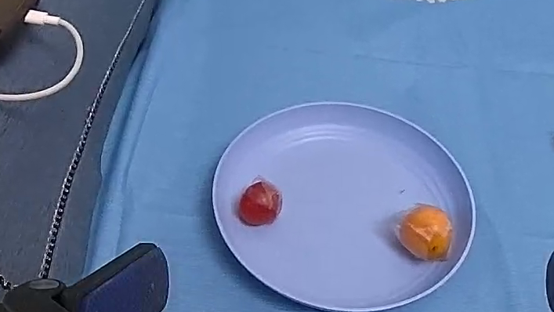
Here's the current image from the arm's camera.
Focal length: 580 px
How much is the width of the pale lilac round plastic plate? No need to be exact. 20 centimeters
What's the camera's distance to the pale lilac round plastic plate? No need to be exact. 47 centimeters
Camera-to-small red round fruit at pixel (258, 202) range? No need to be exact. 41 centimeters
